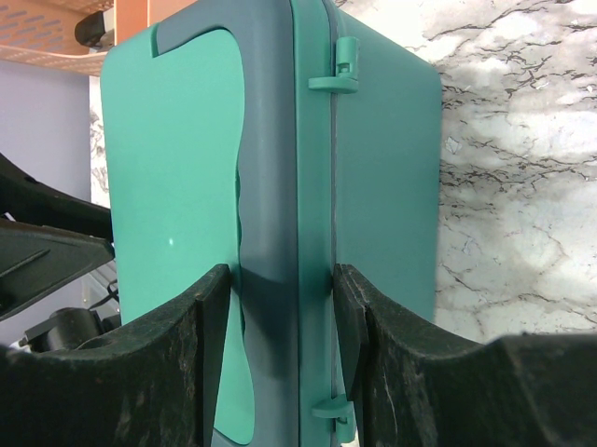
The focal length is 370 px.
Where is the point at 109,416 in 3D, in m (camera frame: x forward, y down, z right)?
(0.056, 0.030, -0.029)

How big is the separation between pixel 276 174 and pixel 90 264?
0.163m

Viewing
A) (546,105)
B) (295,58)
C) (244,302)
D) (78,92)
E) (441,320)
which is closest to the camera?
(295,58)

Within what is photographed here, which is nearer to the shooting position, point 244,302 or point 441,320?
point 244,302

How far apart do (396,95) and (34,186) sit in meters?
0.247

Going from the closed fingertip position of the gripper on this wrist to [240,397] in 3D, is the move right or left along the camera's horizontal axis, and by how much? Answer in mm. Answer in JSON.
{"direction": "left", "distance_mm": 19}

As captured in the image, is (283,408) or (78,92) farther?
(78,92)

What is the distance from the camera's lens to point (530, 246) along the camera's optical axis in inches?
8.34

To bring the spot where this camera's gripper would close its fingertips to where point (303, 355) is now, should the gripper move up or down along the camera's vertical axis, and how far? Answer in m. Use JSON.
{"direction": "down", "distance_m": 0.031}

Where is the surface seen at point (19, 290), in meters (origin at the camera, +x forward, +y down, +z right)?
(0.225, 0.040, -0.174)

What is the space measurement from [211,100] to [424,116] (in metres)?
0.122

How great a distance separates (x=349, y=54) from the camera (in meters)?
0.129

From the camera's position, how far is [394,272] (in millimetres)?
188

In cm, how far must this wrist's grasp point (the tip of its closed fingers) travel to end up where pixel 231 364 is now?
4.8

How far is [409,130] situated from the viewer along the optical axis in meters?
0.190

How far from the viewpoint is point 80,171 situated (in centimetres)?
66.6

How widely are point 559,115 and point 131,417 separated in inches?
9.20

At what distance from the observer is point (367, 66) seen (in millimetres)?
152

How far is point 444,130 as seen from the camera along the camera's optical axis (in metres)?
0.236

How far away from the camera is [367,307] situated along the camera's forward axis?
0.096 meters

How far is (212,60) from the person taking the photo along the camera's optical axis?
14.3 cm

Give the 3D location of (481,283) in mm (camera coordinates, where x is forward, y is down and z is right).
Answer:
(232, 37, 116)

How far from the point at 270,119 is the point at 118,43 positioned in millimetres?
289

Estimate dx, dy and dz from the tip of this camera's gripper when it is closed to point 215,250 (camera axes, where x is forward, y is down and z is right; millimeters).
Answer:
(7, -8, -29)

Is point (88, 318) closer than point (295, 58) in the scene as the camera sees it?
No

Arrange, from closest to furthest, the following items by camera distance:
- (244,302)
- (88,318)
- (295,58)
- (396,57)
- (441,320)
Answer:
(295,58) → (244,302) → (396,57) → (441,320) → (88,318)

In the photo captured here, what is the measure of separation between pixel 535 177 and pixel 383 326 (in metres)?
0.176
